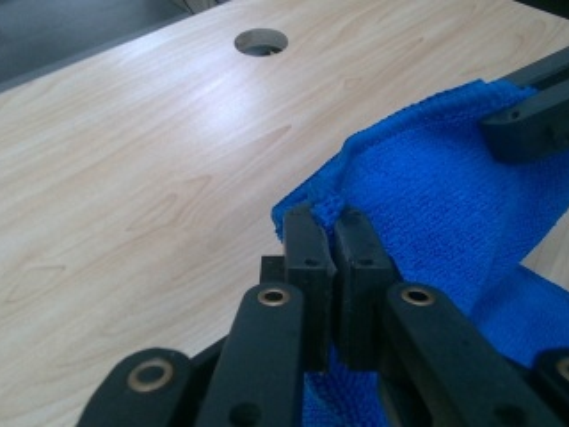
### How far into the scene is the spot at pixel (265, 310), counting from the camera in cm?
Around 7 cm.

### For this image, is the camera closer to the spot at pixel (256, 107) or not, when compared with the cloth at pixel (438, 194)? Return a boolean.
False

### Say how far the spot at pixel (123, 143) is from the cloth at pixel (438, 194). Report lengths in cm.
About 22 cm apart.

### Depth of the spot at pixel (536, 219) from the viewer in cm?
I'd say 15 cm.

